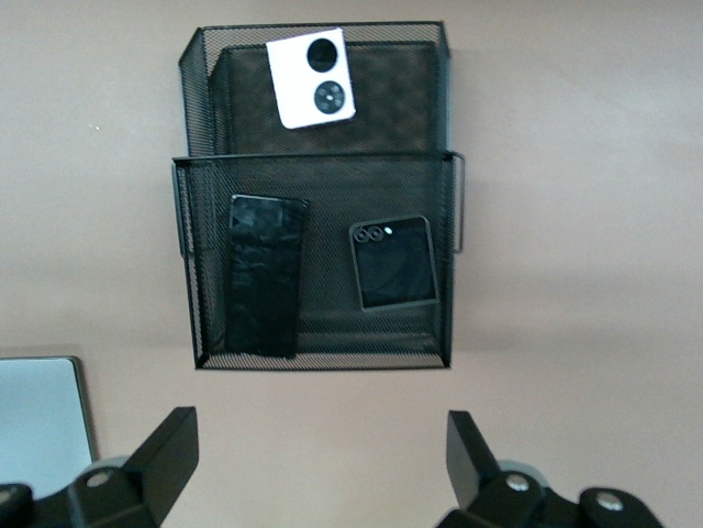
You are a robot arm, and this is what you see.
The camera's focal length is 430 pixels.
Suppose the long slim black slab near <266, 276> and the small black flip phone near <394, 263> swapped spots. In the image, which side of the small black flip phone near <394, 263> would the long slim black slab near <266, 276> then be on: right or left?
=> right
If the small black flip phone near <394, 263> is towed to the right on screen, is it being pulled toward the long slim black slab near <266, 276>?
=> no
